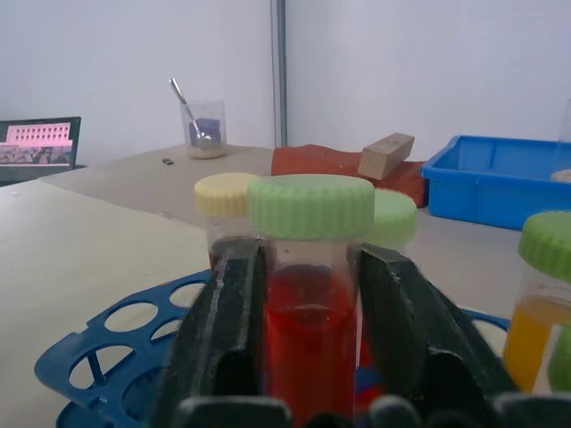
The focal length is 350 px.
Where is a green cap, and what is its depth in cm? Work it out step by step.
Pixel: (304, 207)
Opposite edges: (249, 206), (373, 206)
Size in the image = 373 - 249 = 124 px
Real size ~ 3.0 cm
Depth = focal length * real size / size in the image = 350 * 3.0 / 124 = 8.5 cm
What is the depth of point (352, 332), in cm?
9.6
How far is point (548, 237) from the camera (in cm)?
11.3
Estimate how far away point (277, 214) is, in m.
0.08
